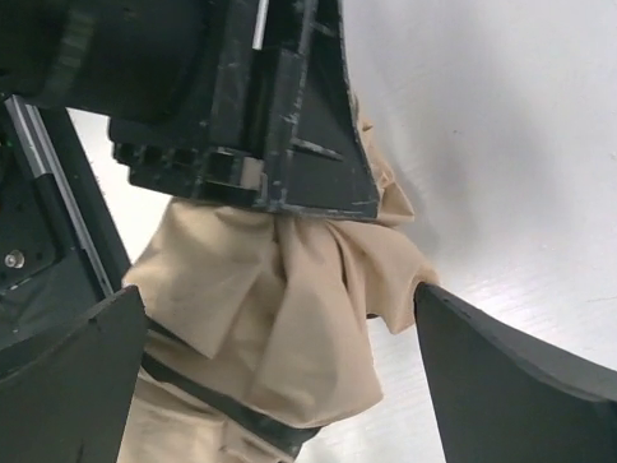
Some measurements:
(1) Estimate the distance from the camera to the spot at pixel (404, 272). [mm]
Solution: 209 mm
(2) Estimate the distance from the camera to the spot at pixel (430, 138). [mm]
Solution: 300 mm
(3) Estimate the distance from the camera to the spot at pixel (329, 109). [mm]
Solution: 176 mm
